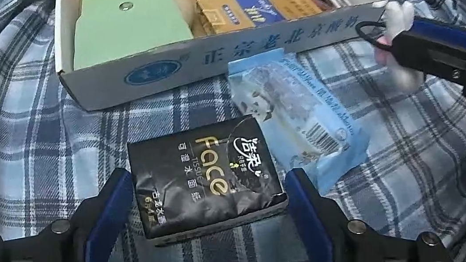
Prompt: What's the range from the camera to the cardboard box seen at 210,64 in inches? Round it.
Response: 6

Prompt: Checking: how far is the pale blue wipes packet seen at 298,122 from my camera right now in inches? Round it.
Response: 5

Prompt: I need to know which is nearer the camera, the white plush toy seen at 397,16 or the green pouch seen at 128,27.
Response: white plush toy

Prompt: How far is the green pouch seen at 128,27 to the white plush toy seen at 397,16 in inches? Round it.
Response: 6

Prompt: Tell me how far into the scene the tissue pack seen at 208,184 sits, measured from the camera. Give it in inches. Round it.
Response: 4

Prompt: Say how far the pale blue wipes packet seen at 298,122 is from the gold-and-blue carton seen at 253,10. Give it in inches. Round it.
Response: 4

